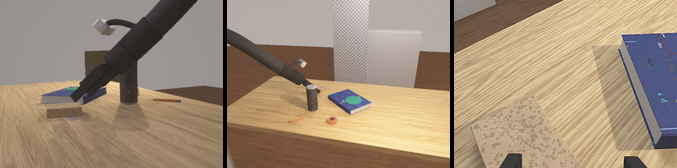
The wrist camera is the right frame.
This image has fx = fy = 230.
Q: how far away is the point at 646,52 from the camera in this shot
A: 271 mm.
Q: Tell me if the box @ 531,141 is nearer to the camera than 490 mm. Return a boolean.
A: True
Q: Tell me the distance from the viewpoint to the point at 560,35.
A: 333 mm.
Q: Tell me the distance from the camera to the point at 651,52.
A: 271 mm.
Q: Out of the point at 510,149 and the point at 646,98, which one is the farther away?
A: The point at 646,98.
